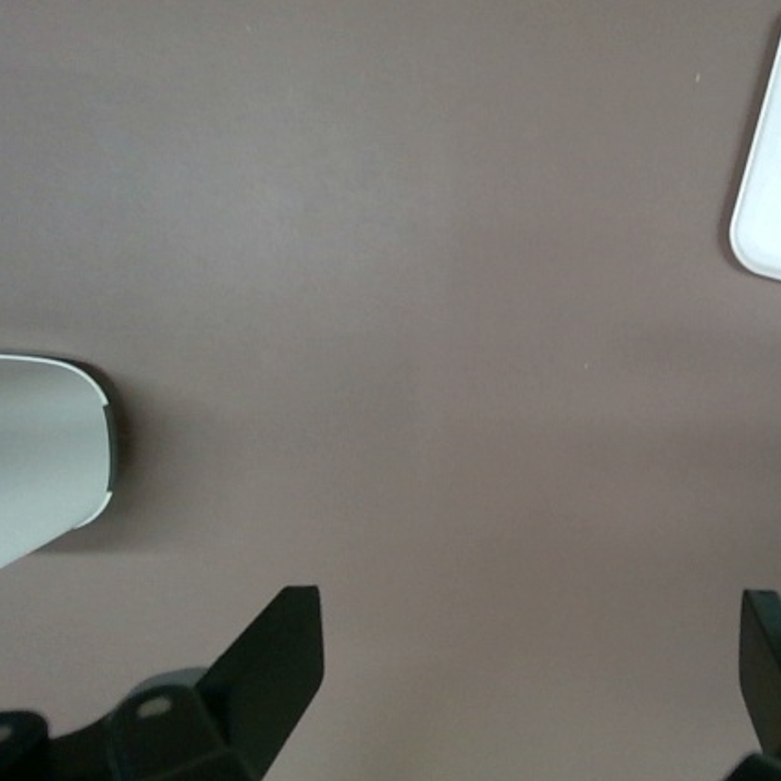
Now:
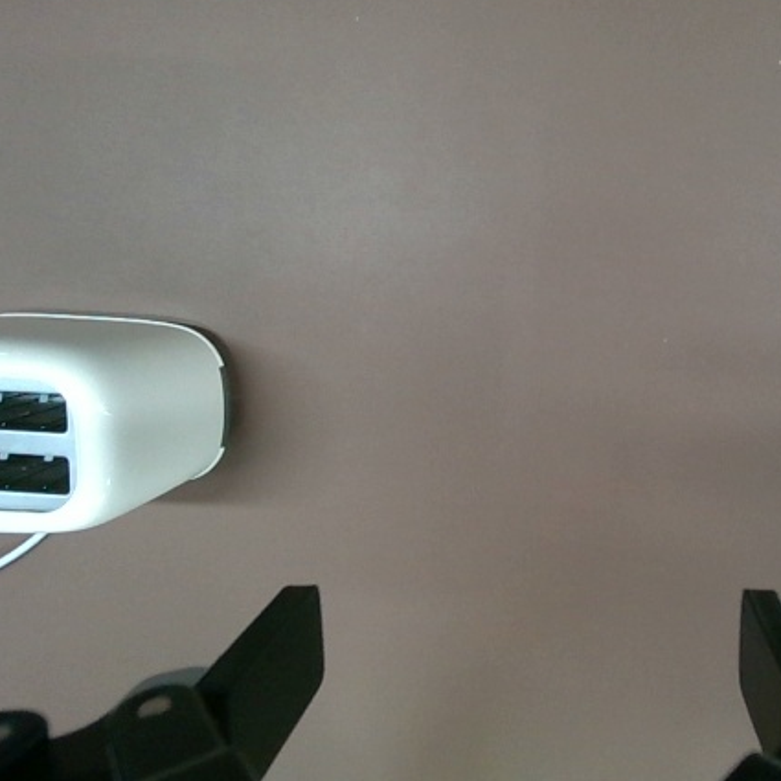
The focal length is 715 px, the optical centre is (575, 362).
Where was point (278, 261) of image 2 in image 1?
[163, 286]
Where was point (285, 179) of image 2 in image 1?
[166, 196]
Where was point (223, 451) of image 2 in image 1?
[110, 495]
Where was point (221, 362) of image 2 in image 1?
[105, 400]
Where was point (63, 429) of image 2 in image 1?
out of view
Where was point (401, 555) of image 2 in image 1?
hidden
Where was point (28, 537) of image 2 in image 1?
out of view
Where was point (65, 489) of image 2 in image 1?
out of view
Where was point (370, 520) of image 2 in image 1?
[282, 558]
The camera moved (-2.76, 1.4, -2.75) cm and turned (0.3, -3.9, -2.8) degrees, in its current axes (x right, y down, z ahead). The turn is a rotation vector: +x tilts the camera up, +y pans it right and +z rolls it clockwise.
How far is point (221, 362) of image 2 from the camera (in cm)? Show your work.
In image 1: (105, 400)
Lens distortion: small
With the camera's turn undone = (105, 400) rotated by (-0.3, 3.9, 2.8) degrees = (170, 381)
Disparity in x = 170 - 221 = -51 px
Pixels from centre = 170 - 575 = -405 px
Depth = (focal length × move right - pixels from centre × move ahead) / disparity = (715 × (-2.76) - (-405) × (-2.75)) / (-51) = (-1973.4 - 1113.75) / (-51) = -3087.15 / (-51) = 60.5 cm
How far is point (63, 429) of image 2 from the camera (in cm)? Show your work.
In image 1: out of view, so can't triangulate
Depth ≈ 47.7 cm
